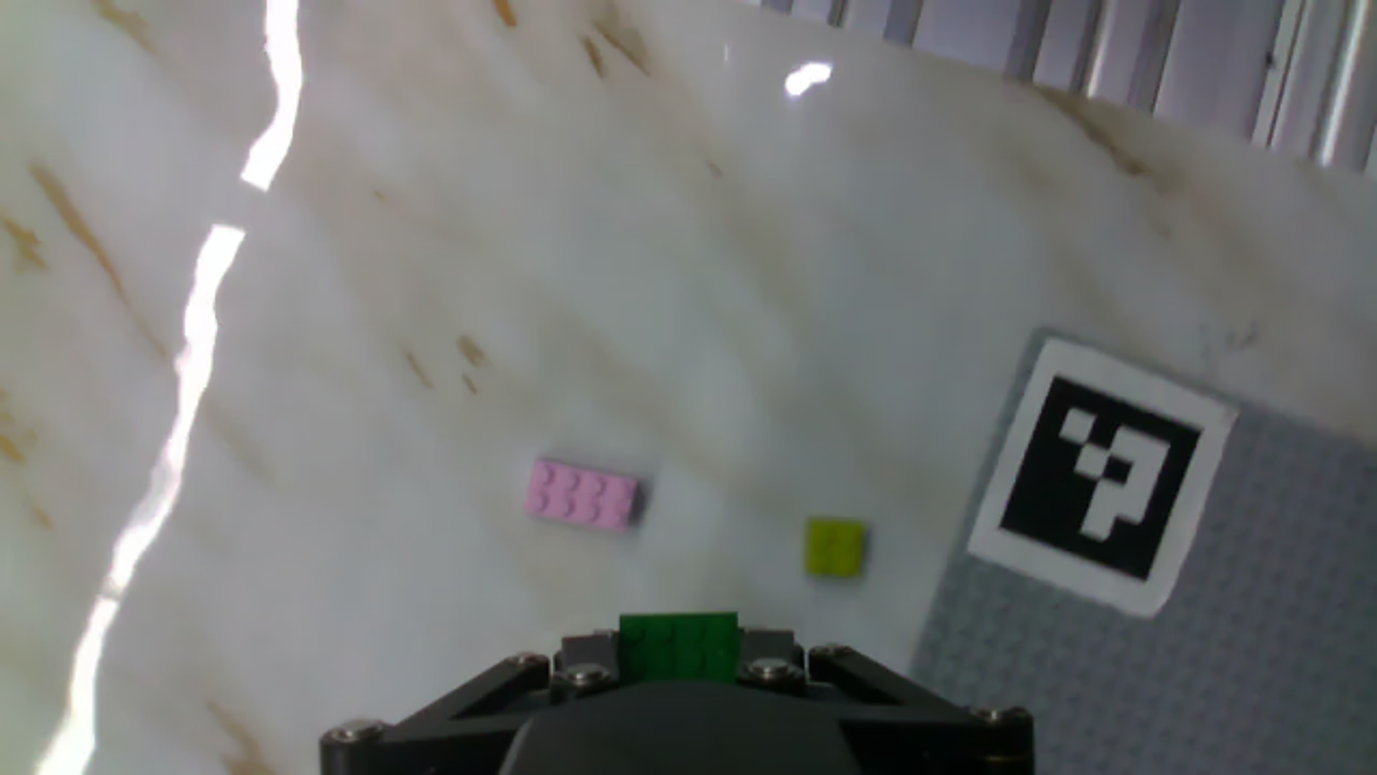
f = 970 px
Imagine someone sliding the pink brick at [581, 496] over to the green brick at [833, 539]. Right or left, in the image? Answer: right
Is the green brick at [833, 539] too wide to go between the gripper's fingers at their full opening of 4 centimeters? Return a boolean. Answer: False
